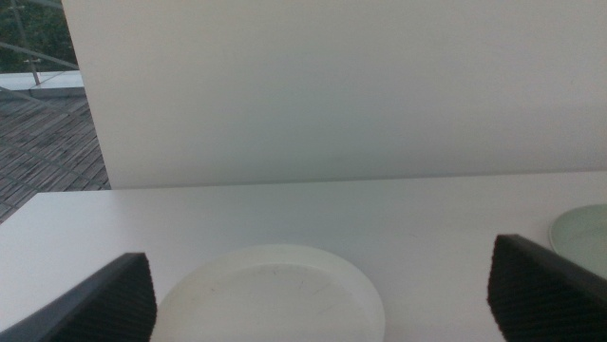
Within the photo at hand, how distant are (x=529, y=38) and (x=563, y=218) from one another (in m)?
0.239

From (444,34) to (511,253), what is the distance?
1.681 ft

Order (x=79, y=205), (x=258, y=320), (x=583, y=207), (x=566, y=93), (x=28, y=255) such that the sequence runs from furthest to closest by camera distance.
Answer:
(x=566, y=93)
(x=79, y=205)
(x=583, y=207)
(x=28, y=255)
(x=258, y=320)

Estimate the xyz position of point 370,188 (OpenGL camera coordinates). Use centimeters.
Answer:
(8.8, -2.3, -56.1)

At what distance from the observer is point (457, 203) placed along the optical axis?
1.703ft

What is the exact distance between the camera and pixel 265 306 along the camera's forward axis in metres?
0.373

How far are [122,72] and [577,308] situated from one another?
58.6 cm

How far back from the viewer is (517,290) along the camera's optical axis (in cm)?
8.6

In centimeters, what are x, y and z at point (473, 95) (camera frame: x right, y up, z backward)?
(23.3, 10.4, -59.1)

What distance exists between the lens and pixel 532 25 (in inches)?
21.69

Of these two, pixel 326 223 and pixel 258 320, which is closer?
pixel 258 320

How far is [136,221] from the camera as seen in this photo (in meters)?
0.512

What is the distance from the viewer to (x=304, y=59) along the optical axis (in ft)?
1.849

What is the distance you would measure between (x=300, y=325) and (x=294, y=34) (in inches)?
14.17

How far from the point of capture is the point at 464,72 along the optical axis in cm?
57.6

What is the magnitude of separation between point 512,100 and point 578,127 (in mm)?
113

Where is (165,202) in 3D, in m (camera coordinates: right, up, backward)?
(-0.176, -0.041, -0.554)

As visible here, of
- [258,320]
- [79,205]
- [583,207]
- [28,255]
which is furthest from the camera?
[79,205]

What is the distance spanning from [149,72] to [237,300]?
338 millimetres

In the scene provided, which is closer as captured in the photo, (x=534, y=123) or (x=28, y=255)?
(x=28, y=255)

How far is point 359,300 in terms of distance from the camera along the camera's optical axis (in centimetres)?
37.4

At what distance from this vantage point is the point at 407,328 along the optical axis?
0.346 m

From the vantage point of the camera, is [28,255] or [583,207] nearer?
[28,255]
